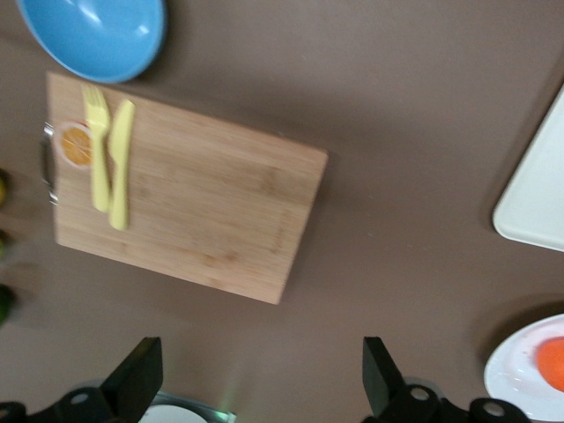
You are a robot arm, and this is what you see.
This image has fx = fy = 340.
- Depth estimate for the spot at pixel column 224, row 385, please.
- 60.8 cm
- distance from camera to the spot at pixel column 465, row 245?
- 44.7 cm
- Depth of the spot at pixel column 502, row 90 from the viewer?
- 36.2 cm
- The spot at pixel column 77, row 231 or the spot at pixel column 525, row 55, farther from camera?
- the spot at pixel column 77, row 231
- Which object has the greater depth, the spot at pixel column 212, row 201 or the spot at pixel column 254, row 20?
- the spot at pixel column 212, row 201
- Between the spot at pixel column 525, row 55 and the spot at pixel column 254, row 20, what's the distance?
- 28.1 cm
